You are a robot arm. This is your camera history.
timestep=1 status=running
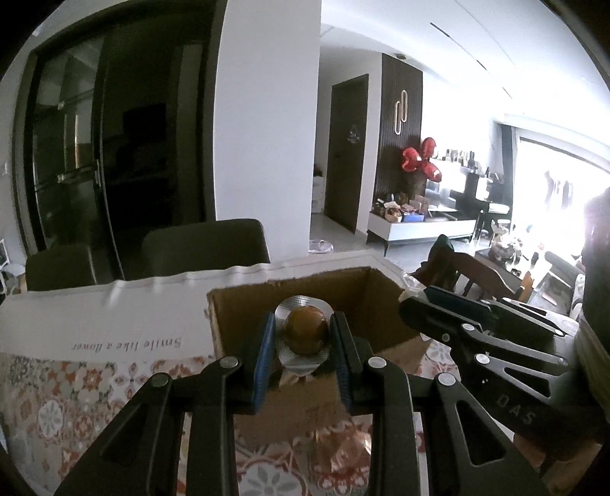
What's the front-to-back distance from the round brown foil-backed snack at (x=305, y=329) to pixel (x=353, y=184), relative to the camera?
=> 2.786 meters.
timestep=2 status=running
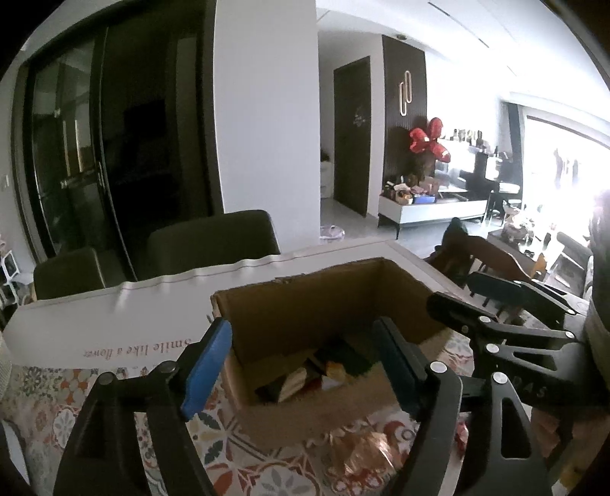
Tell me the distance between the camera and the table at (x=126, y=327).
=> 0.381 meters.
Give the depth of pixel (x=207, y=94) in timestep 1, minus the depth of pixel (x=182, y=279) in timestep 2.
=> 0.397 meters.
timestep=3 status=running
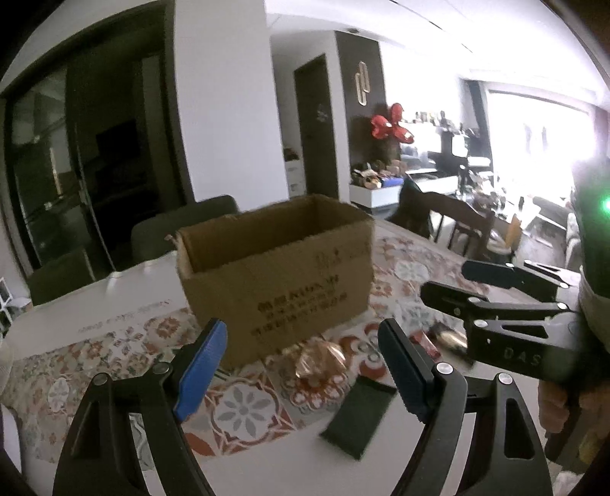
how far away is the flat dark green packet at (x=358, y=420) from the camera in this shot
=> 0.192 meters.
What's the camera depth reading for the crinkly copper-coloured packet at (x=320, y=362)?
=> 0.238 meters.
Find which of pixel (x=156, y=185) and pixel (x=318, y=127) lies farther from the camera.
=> Pixel (x=318, y=127).
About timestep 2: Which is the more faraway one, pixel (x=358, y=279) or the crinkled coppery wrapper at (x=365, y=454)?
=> Pixel (x=358, y=279).
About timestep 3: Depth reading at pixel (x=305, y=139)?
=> 3.256 meters.
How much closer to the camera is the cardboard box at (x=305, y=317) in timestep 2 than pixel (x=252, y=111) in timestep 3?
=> 0.879 meters.
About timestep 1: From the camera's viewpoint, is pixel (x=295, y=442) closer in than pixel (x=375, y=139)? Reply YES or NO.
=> YES.
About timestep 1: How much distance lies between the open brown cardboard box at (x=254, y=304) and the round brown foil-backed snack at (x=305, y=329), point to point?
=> 0.179 meters.
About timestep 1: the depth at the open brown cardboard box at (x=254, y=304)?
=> 0.287 meters.
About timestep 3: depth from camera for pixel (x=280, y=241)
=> 0.385 meters.
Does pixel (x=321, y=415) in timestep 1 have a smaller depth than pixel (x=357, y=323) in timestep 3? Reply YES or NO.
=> YES.
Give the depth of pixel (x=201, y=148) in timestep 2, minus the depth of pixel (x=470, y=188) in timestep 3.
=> -2.112 meters.
